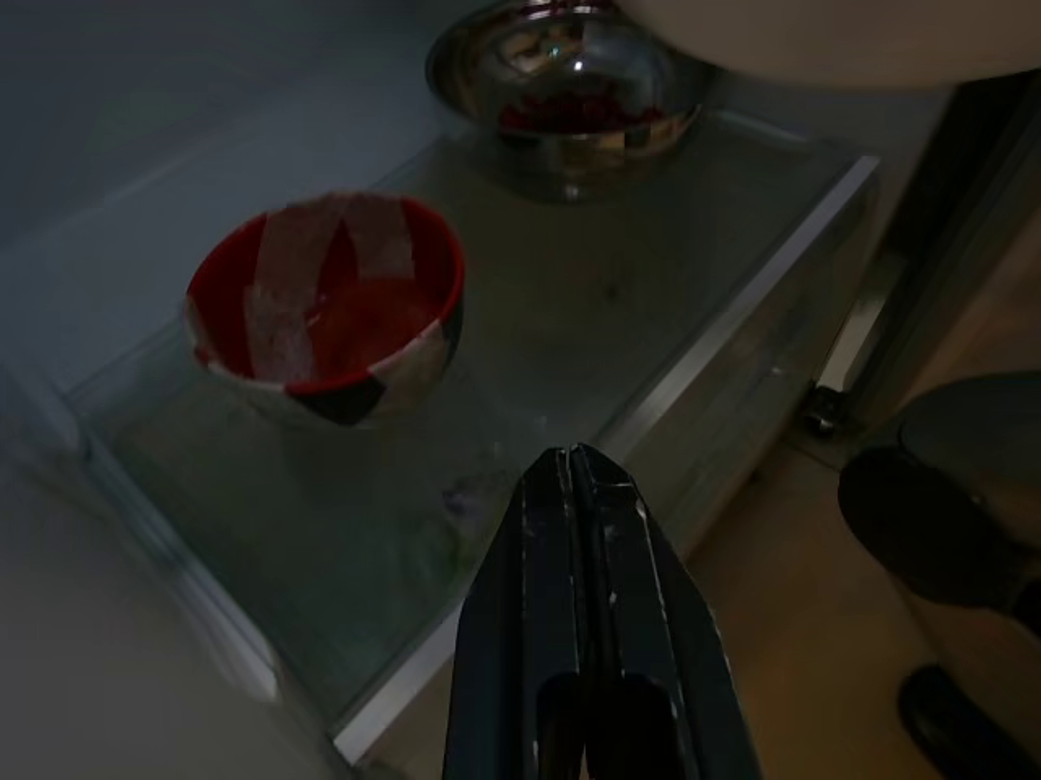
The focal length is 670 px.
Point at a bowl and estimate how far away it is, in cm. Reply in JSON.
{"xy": [322, 307], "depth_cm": 31.4}
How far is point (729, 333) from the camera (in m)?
0.32
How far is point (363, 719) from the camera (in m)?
0.22
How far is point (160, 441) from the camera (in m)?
0.31
